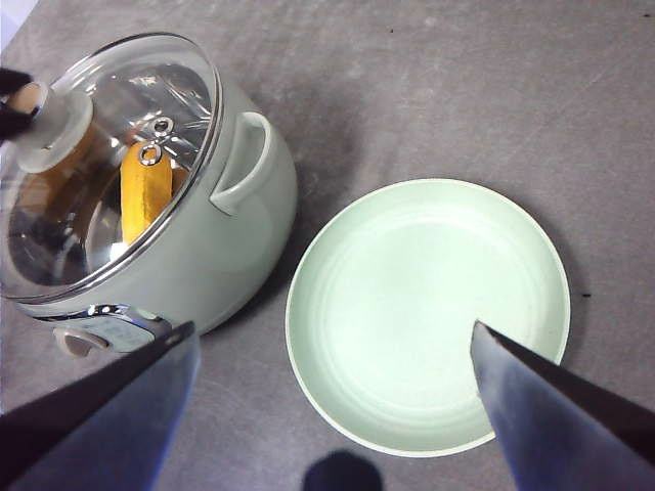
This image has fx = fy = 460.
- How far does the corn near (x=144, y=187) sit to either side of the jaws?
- Probably 15.5 cm left.
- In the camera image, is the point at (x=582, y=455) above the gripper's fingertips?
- No.
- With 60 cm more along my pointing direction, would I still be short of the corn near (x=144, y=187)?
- No
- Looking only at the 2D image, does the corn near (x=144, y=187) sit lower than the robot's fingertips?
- No.
